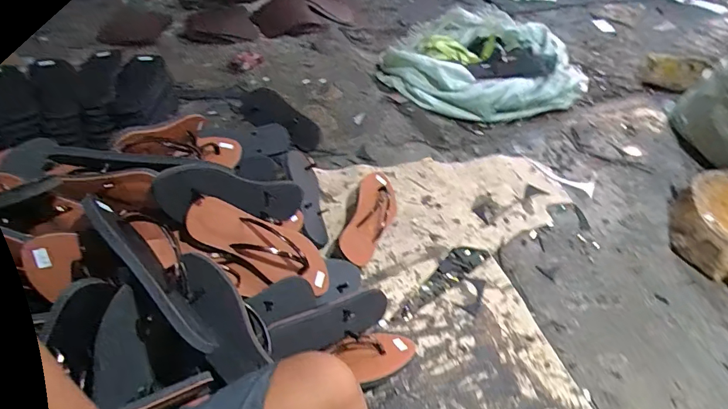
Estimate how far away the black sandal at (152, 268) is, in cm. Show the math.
Edge pixels: (89, 197), (212, 352)
True span ≈ 23.2 cm
Apparent span = √((212 - 89)² + (352 - 197)²) = 198 px
Focal length ≈ 450 px
Depth = focal length × true span / apparent span = 450 × 23.2 / 198 = 52.7 cm
